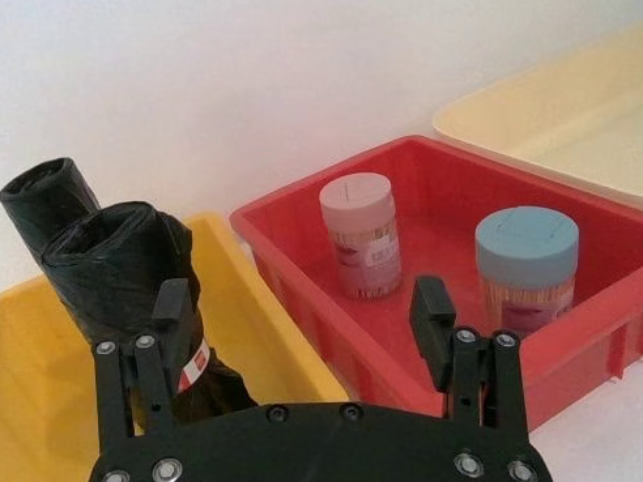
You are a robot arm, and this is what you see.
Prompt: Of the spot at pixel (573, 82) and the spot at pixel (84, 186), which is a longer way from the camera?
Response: The spot at pixel (573, 82)

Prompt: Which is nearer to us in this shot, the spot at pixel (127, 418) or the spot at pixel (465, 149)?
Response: The spot at pixel (127, 418)

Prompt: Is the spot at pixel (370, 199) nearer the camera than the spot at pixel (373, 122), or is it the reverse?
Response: The spot at pixel (370, 199)

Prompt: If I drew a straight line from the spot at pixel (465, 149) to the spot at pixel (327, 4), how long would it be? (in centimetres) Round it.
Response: Approx. 17 cm

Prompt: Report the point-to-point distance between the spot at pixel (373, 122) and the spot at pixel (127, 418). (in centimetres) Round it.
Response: Approx. 44 cm

